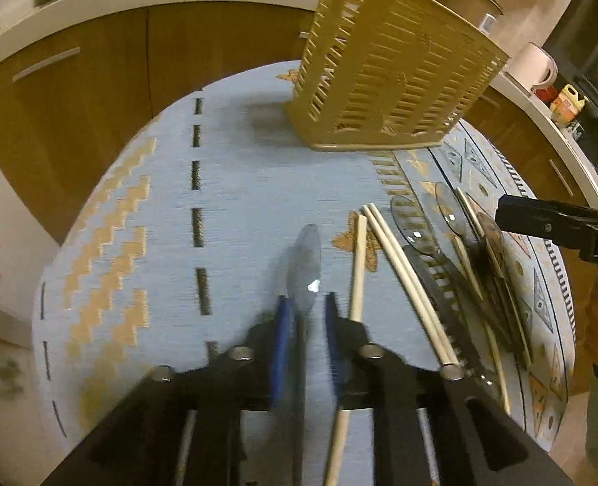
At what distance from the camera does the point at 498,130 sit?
2.156ft

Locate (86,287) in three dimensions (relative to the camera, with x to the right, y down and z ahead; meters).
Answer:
(-0.123, 0.026, 0.112)

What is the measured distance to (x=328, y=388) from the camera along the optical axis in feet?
0.40

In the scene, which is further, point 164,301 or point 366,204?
point 366,204

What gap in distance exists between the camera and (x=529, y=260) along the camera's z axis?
22.1 cm

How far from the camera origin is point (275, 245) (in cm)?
15.3

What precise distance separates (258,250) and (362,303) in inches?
2.71

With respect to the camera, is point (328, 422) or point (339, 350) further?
point (328, 422)

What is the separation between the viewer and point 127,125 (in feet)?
1.14

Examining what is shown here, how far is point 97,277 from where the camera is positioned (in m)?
0.12

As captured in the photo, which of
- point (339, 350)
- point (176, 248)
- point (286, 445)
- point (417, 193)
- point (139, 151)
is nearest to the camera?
point (339, 350)

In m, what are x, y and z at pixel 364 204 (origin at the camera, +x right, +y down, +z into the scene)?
(0.048, -0.028, 0.186)

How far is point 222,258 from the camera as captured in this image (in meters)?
0.14

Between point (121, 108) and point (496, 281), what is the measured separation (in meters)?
0.55

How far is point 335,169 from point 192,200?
0.11 meters

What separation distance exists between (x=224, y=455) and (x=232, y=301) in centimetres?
9.5

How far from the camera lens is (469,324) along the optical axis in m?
0.16

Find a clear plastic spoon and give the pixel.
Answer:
(305, 262)
